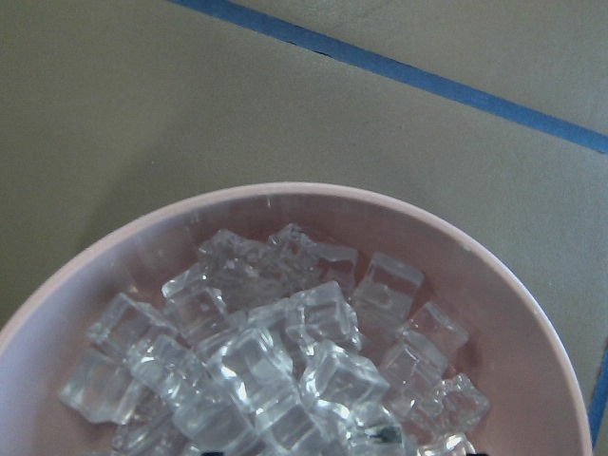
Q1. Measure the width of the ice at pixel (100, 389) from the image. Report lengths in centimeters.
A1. 2.8 cm

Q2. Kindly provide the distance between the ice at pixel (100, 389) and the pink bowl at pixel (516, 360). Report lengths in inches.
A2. 6.3 in

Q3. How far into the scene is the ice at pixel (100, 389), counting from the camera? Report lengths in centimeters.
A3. 17.2 cm

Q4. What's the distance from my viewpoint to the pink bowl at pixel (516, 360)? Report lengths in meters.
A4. 0.164 m

